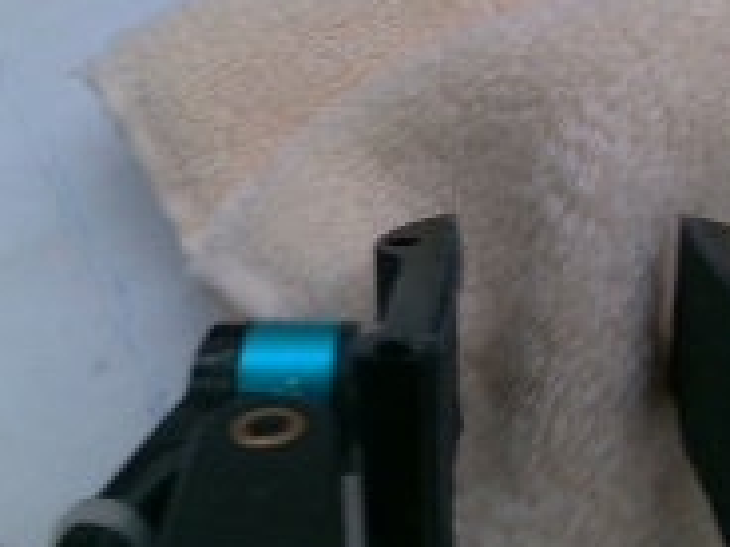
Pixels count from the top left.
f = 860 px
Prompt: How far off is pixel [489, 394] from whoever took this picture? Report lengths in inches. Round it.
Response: 4 in, roughly.

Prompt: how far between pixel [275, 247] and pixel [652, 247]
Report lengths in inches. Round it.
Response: About 2 in apart.

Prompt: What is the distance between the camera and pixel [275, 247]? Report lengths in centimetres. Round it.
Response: It's 13 cm away.

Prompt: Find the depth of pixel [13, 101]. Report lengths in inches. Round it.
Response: Its depth is about 7 in.

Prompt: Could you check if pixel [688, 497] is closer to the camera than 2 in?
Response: No

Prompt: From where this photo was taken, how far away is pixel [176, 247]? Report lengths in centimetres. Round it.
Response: I'd estimate 16 cm.

